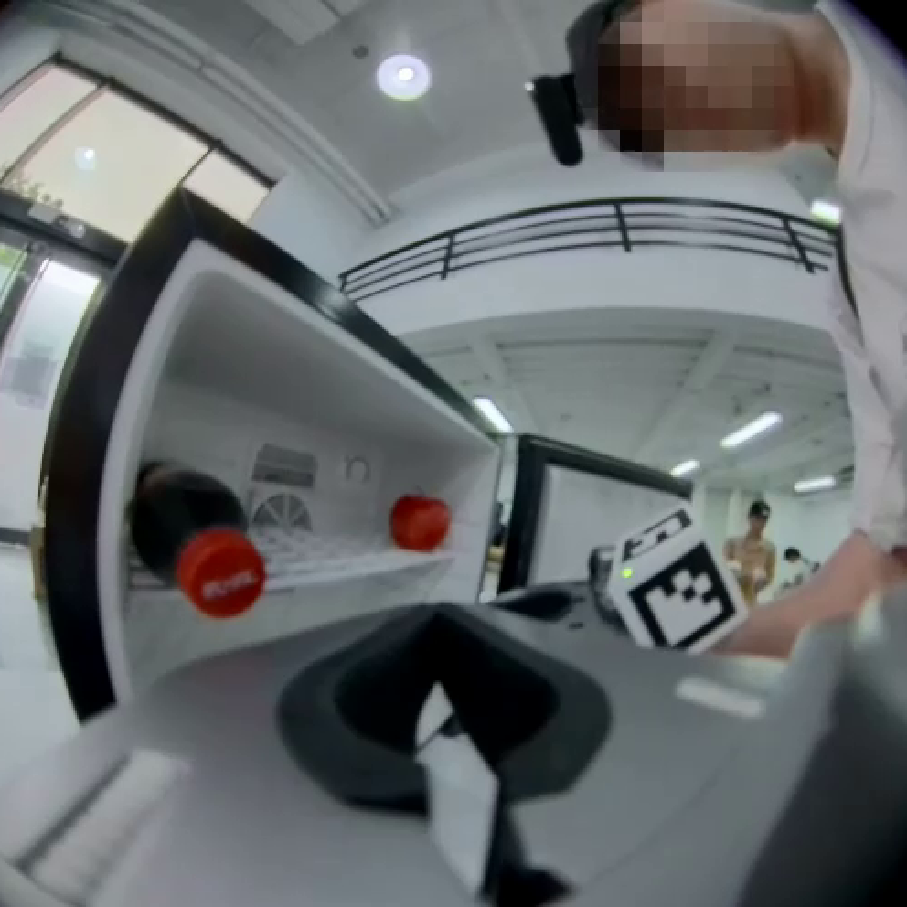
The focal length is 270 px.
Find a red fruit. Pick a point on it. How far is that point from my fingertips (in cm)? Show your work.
Where the fingertips would meet: pixel (450, 593), depth ≈ 11.0 cm
Red fruit: pixel (419, 522), depth ≈ 32.6 cm
Forward = object depth − fingertip depth = 32.6 − 11.0 = 21.6 cm
Right of the fingertips ≈ -2.2 cm
Down from the fingertips ≈ 1.2 cm
Total distance = √(forward² + right² + down²) = √(21.6² + (-2.2)² + 1.2²) = 21.7 cm
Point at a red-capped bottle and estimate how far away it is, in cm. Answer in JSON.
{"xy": [187, 522], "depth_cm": 9.6}
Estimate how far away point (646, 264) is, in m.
1.28
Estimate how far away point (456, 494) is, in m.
0.40
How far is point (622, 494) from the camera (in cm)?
39.9
